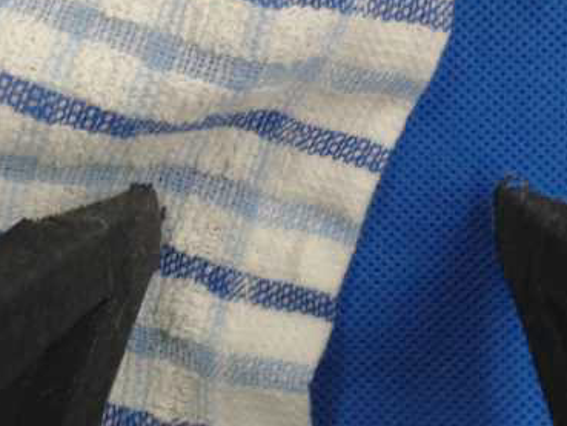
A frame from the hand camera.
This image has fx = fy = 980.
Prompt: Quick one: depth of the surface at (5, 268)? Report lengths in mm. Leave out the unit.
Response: 119

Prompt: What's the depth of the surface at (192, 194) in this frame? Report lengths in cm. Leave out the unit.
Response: 16.5

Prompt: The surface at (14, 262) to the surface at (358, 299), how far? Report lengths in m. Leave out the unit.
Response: 0.075

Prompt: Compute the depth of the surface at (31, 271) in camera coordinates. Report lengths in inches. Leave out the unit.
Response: 4.6

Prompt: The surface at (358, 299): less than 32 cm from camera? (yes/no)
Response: yes

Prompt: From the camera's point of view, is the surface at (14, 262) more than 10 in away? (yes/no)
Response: no

